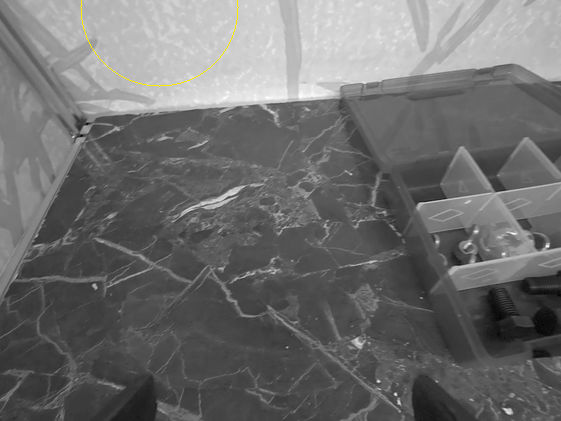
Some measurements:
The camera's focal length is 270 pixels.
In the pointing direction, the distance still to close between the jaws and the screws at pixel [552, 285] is 14.3cm.
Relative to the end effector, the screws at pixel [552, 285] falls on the right.
